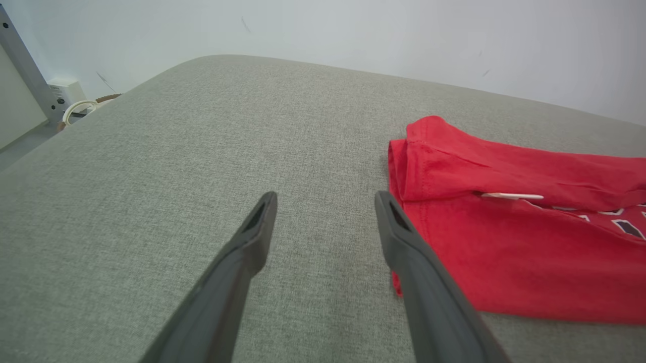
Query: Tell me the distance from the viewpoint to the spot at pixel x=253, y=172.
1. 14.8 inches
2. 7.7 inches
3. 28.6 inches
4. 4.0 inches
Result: 2
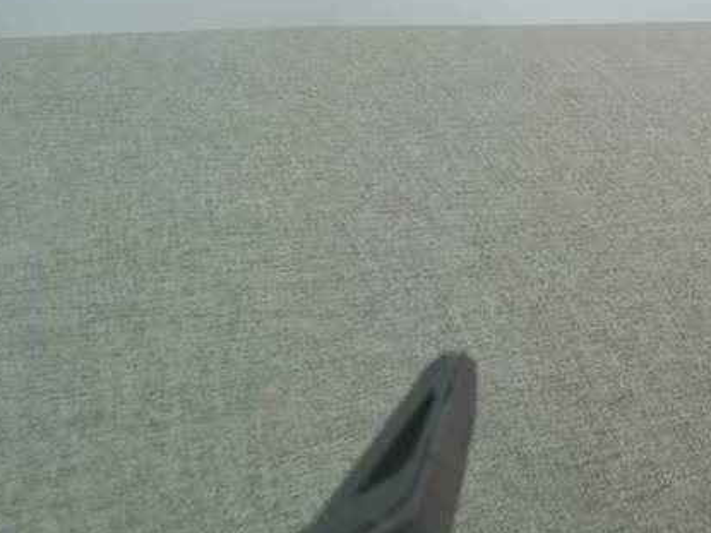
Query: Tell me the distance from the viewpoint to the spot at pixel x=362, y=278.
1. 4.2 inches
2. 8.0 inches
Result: 2
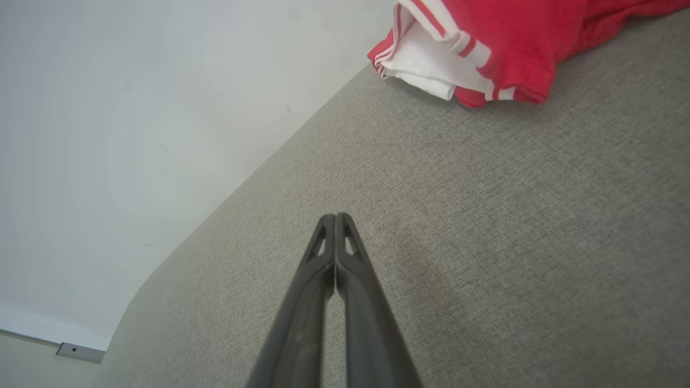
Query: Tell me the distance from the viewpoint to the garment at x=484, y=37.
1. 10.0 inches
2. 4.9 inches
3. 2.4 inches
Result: 2
